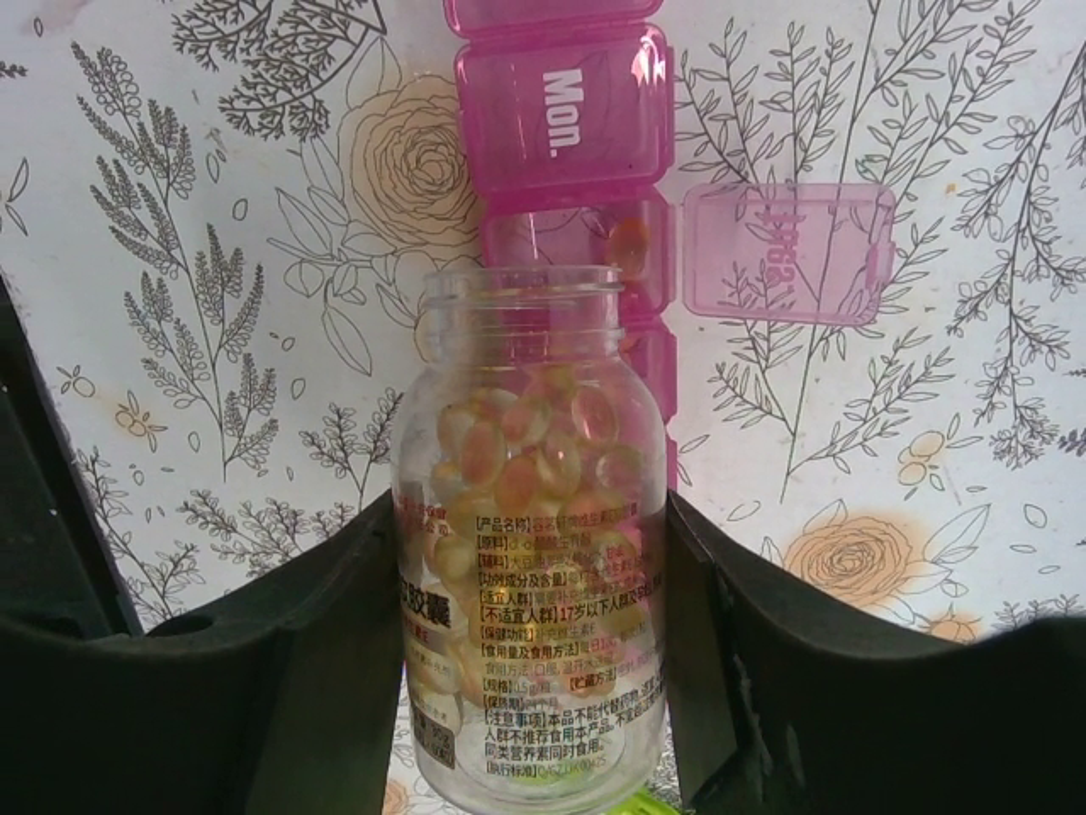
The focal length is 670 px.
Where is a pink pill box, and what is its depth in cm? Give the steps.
Pixel: (567, 109)
Endpoints: (461, 117), (673, 102)
Span in pixels = sqrt((673 - 461)**2 + (117 - 102)**2) = 213 px
Real span ~ 3.9 cm
Distance from the camera = focal length * real span / span in pixels = 670 * 3.9 / 213 = 12.3 cm
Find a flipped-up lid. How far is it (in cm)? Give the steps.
Pixel: (789, 253)
Endpoints: (789, 184), (789, 321)
Span in pixels = 321 - 184 = 137 px
Real span ~ 3.3 cm
Distance from the camera = focal length * real span / span in pixels = 670 * 3.3 / 137 = 16.1 cm
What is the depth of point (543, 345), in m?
0.110
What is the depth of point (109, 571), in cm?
21.4
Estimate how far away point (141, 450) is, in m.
0.189
